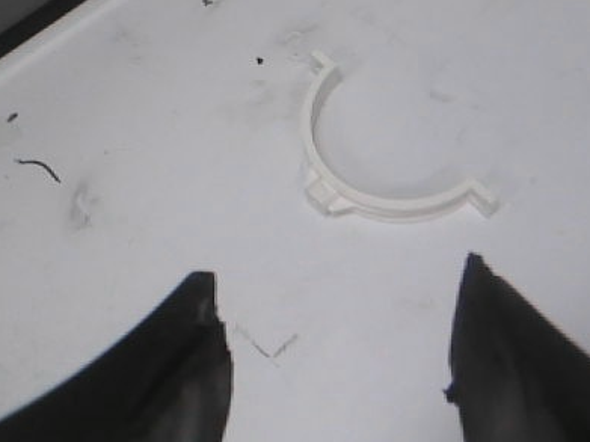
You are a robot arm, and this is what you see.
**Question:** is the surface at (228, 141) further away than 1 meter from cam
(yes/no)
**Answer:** no

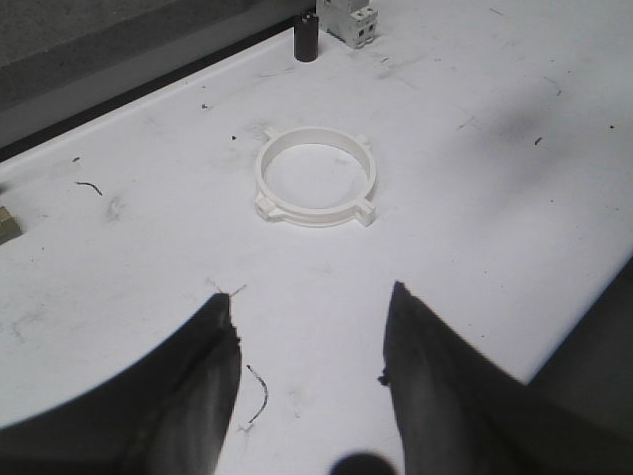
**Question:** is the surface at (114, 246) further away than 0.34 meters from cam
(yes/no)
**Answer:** yes

